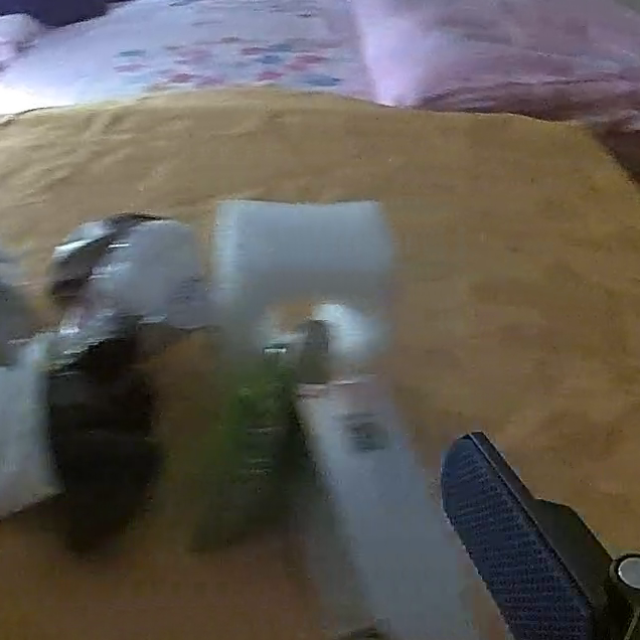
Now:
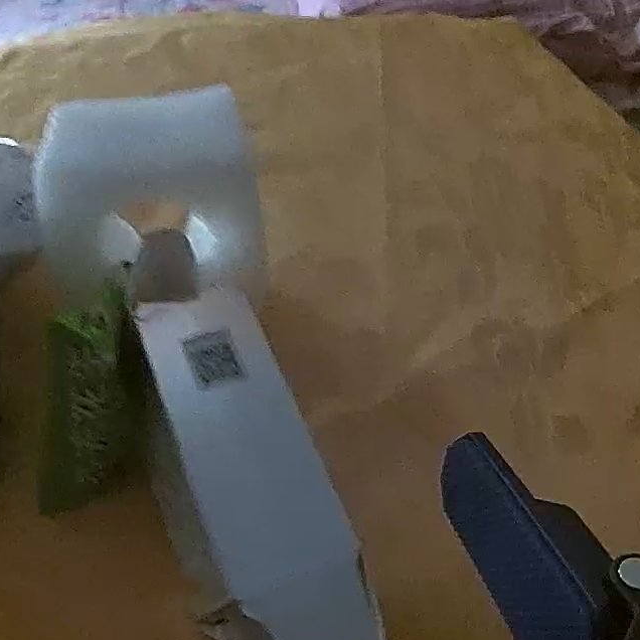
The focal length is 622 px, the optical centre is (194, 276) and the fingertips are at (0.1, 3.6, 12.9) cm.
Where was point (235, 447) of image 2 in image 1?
[380, 506]
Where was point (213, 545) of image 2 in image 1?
[362, 583]
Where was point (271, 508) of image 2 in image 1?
[411, 549]
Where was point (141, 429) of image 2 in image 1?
[286, 486]
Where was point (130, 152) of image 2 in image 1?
[297, 256]
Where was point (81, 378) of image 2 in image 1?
[253, 443]
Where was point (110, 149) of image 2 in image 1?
[282, 252]
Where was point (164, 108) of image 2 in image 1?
[323, 217]
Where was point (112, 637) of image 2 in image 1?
out of view
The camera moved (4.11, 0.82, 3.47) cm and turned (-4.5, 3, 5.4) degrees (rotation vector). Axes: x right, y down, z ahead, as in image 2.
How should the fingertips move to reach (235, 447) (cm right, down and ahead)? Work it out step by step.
Match in image 1: (380, 506)
Lens distortion: too large to triangulate
Depth by eye ~ 13.6 cm
Right of the camera = (x - centre x) * depth / focal length = (235 - 194) * 13.6 / 622 = 0.9 cm
Down from the camera = (y - centre y) * depth / focal length = (447 - 276) * 13.6 / 622 = 3.7 cm
From the fingertips = (right, down, depth) - fingertips = (0.9, 3.7, 13.6) - (0.1, 3.6, 12.9) = (0.8, 0.1, 0.7) cm
Between the fingers? maybe
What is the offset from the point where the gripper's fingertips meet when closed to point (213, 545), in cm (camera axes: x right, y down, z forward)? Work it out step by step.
Match in image 1: (362, 583)
Lens distortion: too large to triangulate
Depth by eye ~ 12.4 cm
Right of the camera ~ 0.4 cm
Down from the camera ~ 5.8 cm
From the fingertips = (right, down, depth) - fingertips = (0.4, 5.8, 12.4) - (0.1, 3.6, 12.9) = (0.3, 2.2, -0.5) cm
Between the fingers? no
